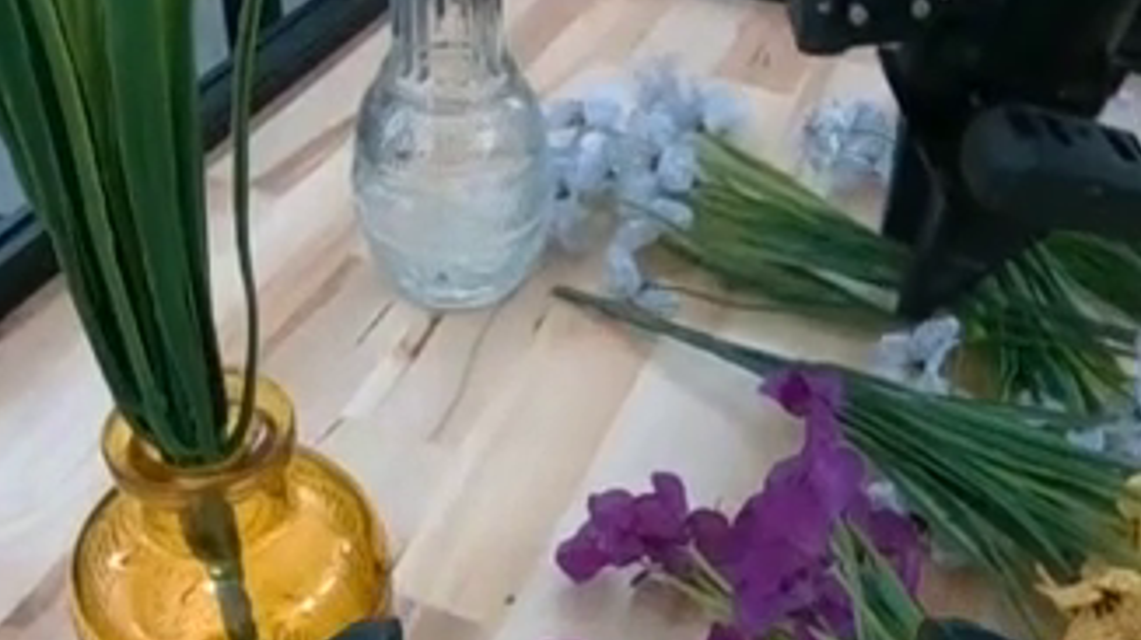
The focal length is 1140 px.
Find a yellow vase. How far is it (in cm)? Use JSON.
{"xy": [232, 557], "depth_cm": 20.6}
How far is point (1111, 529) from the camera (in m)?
0.319
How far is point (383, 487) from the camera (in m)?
0.370
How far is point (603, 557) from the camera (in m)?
0.330
